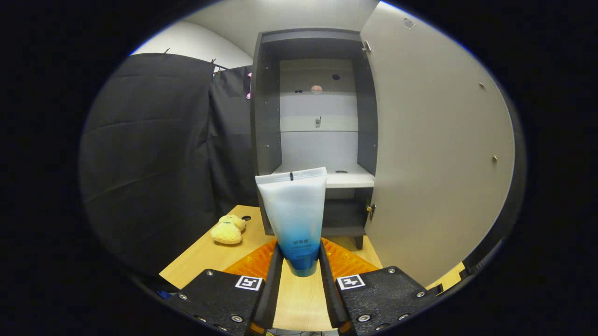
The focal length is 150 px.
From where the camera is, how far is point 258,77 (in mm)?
345

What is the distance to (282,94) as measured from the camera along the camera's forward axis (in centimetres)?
59.2

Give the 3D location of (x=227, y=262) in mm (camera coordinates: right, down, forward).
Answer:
(-272, 360, 410)

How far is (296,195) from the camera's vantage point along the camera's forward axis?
0.305ft

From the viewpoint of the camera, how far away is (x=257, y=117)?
15.02 inches

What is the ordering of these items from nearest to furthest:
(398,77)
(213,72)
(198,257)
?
(398,77)
(198,257)
(213,72)

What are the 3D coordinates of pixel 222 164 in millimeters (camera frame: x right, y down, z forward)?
(-533, -75, 898)

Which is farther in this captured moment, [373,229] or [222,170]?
[222,170]

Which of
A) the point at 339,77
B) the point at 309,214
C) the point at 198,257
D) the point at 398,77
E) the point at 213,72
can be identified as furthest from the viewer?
the point at 213,72

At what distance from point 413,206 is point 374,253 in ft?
1.166

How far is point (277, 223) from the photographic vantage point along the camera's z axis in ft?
0.333

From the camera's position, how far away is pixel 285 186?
0.092 meters

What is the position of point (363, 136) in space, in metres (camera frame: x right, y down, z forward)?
(0.228, -0.167, 0.538)

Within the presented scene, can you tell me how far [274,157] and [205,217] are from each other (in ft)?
2.433

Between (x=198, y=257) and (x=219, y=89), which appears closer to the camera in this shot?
(x=198, y=257)

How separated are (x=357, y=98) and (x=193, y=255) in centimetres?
100.3

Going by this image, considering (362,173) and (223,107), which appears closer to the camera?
(362,173)

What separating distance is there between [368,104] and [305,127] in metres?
0.288

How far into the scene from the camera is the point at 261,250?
113mm

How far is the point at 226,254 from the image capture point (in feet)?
1.474

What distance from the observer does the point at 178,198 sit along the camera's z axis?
674 millimetres

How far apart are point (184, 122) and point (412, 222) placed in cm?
115.0

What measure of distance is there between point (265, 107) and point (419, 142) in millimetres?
433
